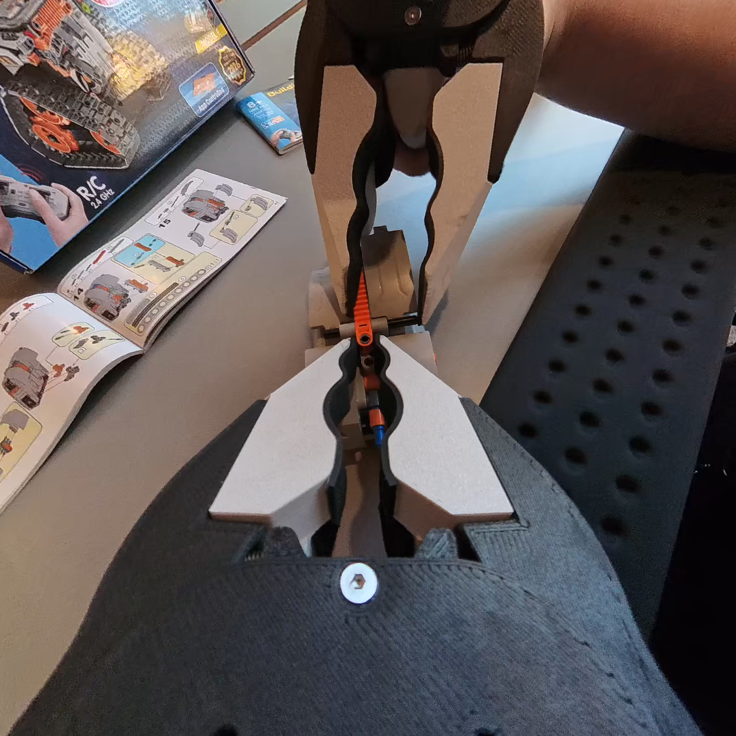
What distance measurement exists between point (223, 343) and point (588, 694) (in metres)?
0.246

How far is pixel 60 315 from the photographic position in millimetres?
248

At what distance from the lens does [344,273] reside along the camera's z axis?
143mm

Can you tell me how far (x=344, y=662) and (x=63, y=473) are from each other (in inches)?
10.24

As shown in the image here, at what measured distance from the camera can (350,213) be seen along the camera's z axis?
13.8 centimetres

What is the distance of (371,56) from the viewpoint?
0.127 metres

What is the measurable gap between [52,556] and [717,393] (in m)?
0.406

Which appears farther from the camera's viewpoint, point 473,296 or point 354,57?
point 473,296

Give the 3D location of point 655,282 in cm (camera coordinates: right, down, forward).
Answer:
(17.5, -5.2, 18.9)

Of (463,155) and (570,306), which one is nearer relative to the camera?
(463,155)

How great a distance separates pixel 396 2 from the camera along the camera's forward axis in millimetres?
117

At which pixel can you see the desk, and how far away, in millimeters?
[239,378], 221 millimeters

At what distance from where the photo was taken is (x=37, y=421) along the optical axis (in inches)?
8.54

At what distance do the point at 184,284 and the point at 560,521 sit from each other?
0.287 metres

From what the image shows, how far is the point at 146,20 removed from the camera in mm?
279

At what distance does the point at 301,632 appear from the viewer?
4.5 cm

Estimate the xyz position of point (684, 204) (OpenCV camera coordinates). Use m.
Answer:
(0.215, -0.111, 0.210)

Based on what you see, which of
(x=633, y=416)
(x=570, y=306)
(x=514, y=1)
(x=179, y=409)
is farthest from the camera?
(x=179, y=409)

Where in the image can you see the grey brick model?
[419,346]
